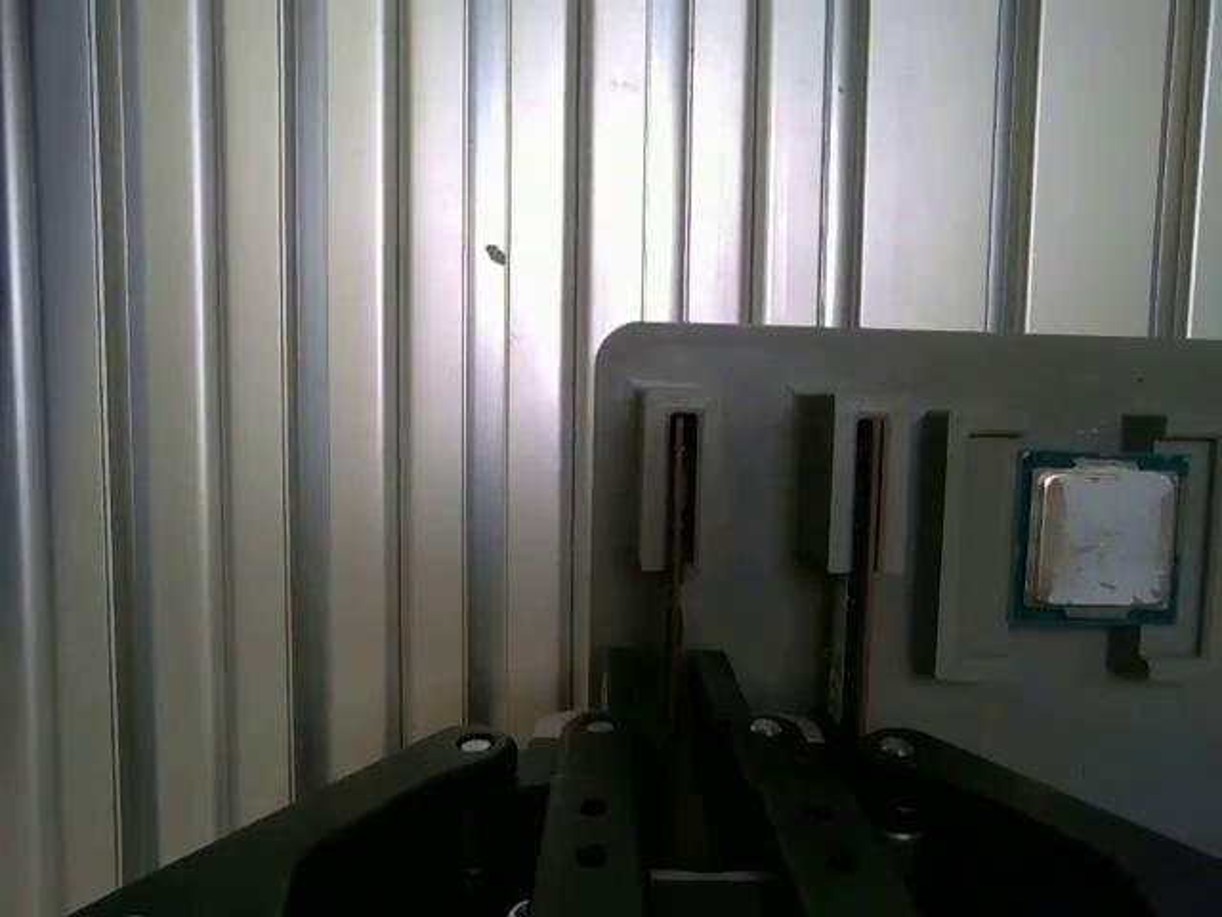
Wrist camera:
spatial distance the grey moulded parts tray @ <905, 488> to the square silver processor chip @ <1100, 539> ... 4.6 cm
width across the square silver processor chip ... 3.2 cm
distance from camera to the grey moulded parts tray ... 15.1 cm
